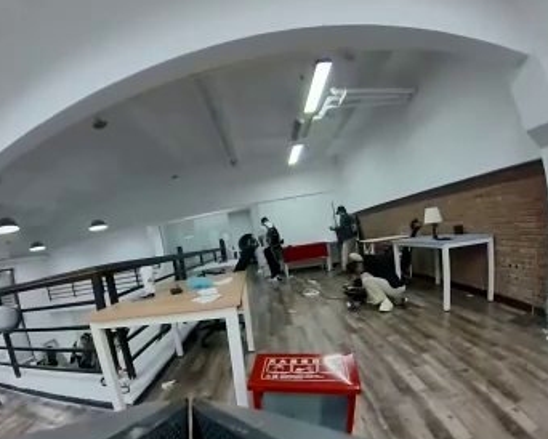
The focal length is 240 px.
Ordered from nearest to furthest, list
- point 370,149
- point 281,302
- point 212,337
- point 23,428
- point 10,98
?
point 23,428
point 10,98
point 212,337
point 281,302
point 370,149

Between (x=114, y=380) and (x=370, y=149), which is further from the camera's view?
(x=370, y=149)

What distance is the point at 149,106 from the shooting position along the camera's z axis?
340.8 cm

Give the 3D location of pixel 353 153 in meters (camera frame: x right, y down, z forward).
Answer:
(1.910, -1.600, 6.124)

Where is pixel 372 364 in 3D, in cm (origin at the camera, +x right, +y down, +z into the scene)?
(80.1, 101.4, 164.1)

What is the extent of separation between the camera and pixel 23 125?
48.73 inches

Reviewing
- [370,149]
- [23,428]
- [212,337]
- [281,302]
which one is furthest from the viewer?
[370,149]

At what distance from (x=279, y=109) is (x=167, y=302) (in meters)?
4.523

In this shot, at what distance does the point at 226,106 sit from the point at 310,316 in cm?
365.4

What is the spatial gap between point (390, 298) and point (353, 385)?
2.684 m

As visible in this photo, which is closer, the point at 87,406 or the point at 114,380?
the point at 114,380

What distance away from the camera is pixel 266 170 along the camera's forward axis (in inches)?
250.18

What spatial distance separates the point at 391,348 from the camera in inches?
73.49

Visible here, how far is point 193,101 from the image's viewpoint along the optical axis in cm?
373.4

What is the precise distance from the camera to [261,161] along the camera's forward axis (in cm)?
637.7

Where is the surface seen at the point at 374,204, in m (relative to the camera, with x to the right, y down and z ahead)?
(2.187, -0.377, 5.554)

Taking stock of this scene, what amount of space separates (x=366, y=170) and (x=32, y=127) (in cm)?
579.4

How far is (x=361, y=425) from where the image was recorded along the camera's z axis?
1.006m

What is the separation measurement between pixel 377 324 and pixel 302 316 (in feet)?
3.030

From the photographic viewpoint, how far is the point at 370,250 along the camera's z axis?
463.1 cm

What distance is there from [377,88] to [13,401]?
5480 millimetres

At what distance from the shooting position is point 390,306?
2835 mm

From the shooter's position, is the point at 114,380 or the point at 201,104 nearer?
the point at 114,380
